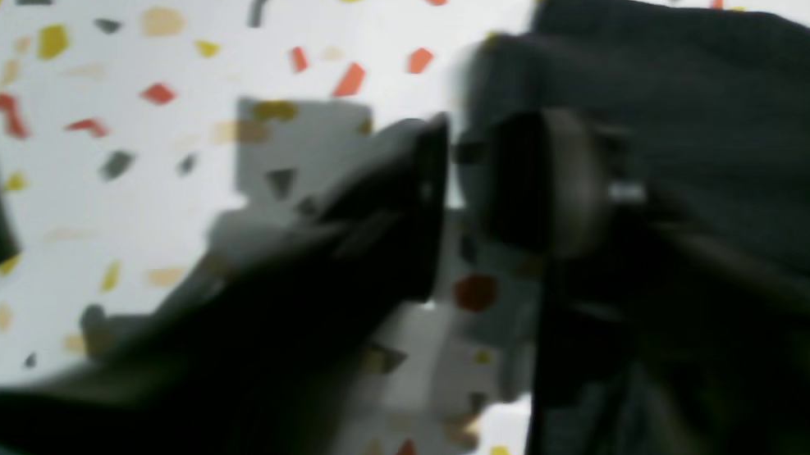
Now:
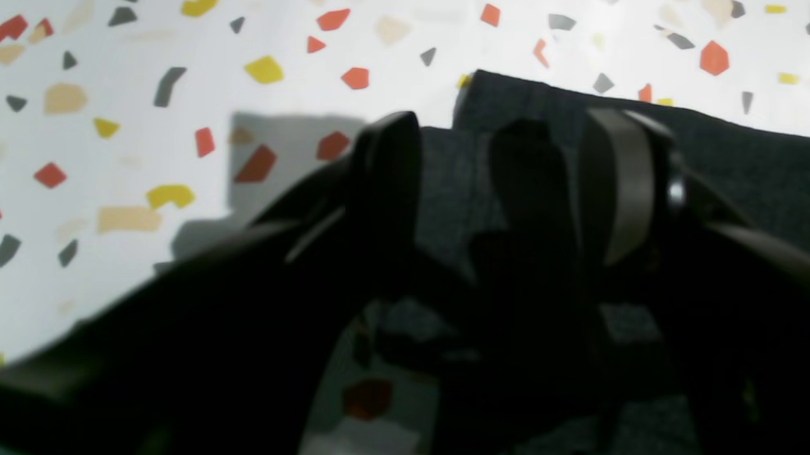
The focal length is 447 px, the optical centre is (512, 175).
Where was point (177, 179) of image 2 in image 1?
[279, 95]
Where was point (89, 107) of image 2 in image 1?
[189, 30]
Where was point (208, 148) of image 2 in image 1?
[302, 66]
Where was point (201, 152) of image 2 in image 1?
[297, 69]
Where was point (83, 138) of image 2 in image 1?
[186, 58]
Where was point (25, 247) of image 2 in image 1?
[141, 160]
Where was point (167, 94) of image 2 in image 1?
[259, 16]
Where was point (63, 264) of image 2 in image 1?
[182, 175]
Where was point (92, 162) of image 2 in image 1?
[199, 81]
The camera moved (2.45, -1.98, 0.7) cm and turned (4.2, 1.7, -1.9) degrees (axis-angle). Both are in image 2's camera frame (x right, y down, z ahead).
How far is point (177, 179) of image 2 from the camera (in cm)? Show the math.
In image 1: (279, 95)
Lens distortion: small
With the camera's turn undone = (279, 95) rotated by (-4.2, -1.7, 1.9) degrees = (267, 120)
Parallax in x = 267 − 177 = 90 px
Pixels from centre = 267 − 512 = -245 px
Depth = (focal length × move right − pixels from centre × move ahead) ÷ parallax = (447 × 2.45 − (-245) × 0.7) ÷ 90 = (1095.15 − (-171.5)) ÷ 90 = 1266.65 ÷ 90 = 14.1 cm
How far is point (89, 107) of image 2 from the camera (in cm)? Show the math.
In image 1: (189, 30)
Lens distortion: small
With the camera's turn undone = (189, 30) rotated by (-4.2, -1.7, 1.9) degrees = (180, 52)
Parallax in x = 180 − 89 = 91 px
Pixels from centre = 180 − 512 = -332 px
Depth = (focal length × move right − pixels from centre × move ahead) ÷ parallax = (447 × 2.45 − (-332) × 0.7) ÷ 91 = (1095.15 − (-232.4)) ÷ 91 = 1327.55 ÷ 91 = 14.6 cm
